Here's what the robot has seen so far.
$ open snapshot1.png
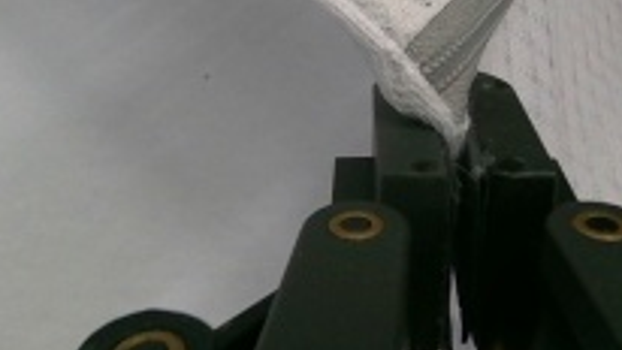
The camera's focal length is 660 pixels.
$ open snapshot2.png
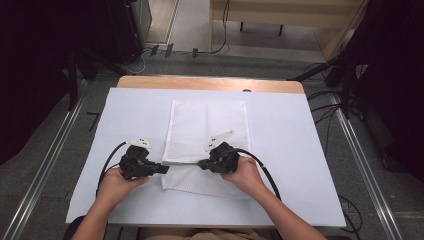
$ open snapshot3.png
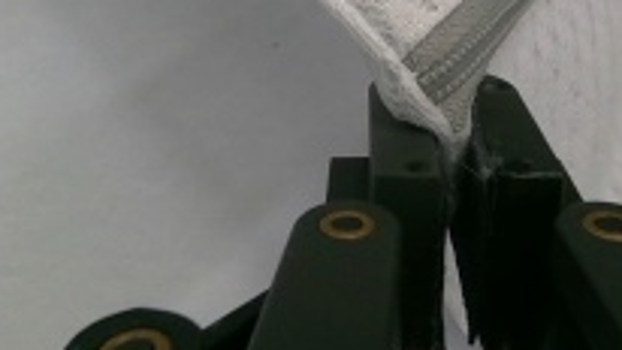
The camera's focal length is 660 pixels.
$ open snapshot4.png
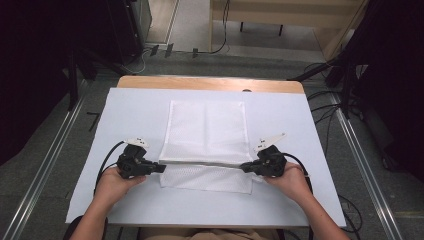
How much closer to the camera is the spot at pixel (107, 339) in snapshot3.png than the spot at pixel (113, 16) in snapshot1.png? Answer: 7.3cm
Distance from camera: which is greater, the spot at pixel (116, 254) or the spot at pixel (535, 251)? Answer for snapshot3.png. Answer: the spot at pixel (116, 254)
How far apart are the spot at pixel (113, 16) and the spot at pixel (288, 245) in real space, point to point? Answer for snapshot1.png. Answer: 5.9cm
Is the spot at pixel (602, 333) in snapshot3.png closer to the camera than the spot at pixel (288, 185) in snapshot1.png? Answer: yes
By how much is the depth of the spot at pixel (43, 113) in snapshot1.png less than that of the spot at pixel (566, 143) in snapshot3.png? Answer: 2.5cm
